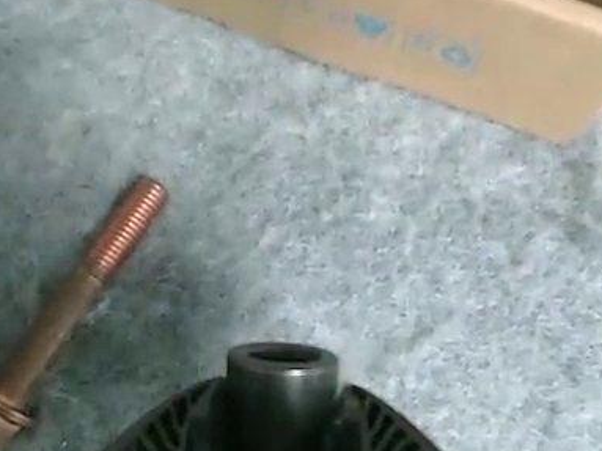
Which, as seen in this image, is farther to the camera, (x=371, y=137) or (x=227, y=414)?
(x=371, y=137)

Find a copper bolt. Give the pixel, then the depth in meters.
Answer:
(69, 305), 0.173 meters

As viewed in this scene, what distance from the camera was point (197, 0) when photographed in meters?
0.197

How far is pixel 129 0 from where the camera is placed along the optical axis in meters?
0.206

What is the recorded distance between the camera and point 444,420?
17.4 centimetres

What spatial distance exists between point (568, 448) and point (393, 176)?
0.082 m

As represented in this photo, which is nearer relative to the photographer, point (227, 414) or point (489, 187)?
point (227, 414)

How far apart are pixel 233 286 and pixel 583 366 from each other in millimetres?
92

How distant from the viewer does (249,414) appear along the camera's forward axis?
0.114 metres

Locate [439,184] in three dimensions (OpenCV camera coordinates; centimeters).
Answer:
(3.7, -1.1, 19.2)

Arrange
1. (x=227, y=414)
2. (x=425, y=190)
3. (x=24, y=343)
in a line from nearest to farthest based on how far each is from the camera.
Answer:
(x=227, y=414), (x=24, y=343), (x=425, y=190)

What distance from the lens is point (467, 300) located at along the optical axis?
0.182m

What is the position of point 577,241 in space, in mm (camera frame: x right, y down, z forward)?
(74, 4, 188)

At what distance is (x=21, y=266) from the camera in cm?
18.2

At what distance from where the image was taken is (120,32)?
20.3 centimetres

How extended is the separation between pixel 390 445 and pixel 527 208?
0.341 ft

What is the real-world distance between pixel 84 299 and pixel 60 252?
0.017 metres

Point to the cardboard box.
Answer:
(345, 0)

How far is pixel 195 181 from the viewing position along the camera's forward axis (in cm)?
19.0
